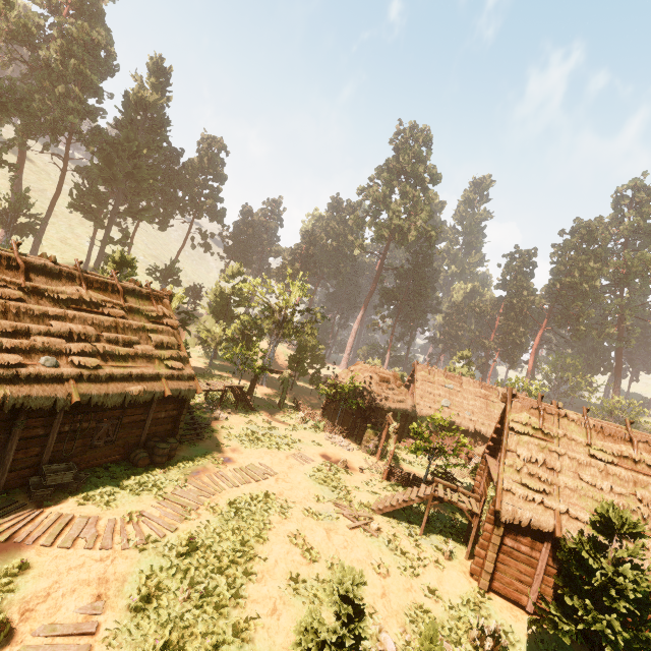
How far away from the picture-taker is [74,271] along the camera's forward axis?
1446cm

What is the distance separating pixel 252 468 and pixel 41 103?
4767 cm

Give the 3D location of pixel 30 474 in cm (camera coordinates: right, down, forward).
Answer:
(-1051, 530, 1158)

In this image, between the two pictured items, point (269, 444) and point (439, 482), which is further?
point (269, 444)

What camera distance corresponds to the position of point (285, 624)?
973cm

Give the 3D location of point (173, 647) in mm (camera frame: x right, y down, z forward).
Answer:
(-3854, 8160, 8250)

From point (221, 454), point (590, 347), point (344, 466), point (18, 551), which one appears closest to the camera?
point (18, 551)

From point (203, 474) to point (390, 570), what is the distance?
931 centimetres

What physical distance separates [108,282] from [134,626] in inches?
532

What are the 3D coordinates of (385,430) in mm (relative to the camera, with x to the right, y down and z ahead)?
(4636, 8202, 25359)

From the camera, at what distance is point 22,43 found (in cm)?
3859

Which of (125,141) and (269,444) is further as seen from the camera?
(125,141)

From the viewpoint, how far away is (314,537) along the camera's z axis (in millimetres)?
13578

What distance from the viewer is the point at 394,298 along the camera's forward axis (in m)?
65.3

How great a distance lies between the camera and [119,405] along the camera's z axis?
1365 cm

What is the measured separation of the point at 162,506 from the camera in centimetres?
1266

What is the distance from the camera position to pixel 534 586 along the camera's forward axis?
41.9ft

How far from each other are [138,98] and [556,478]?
194ft

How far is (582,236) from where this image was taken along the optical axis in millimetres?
63906

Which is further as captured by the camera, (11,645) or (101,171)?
(101,171)

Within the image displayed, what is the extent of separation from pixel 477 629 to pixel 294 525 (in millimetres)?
7350

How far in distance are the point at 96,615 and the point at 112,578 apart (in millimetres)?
966

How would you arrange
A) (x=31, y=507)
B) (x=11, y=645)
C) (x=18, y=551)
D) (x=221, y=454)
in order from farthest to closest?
(x=221, y=454) → (x=31, y=507) → (x=18, y=551) → (x=11, y=645)
